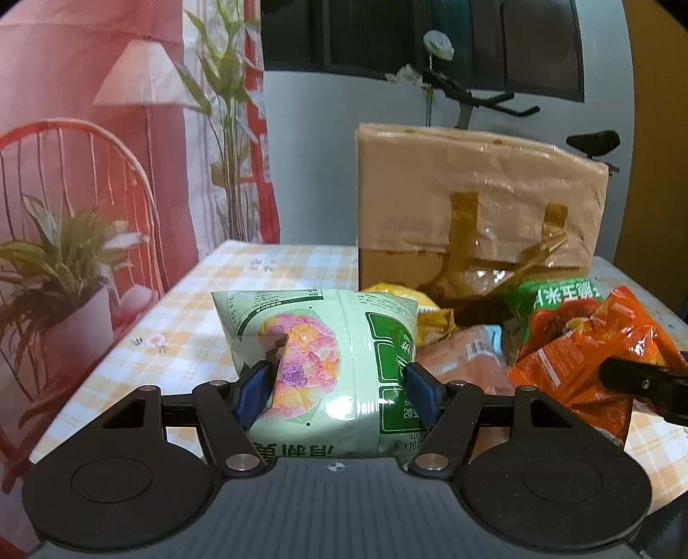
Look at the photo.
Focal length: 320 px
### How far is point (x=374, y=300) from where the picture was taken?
approximately 151 millimeters

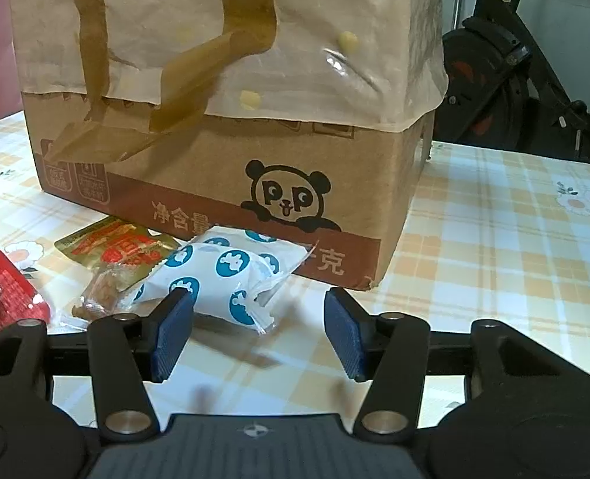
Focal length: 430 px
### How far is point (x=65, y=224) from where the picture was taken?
approximately 288 millimeters

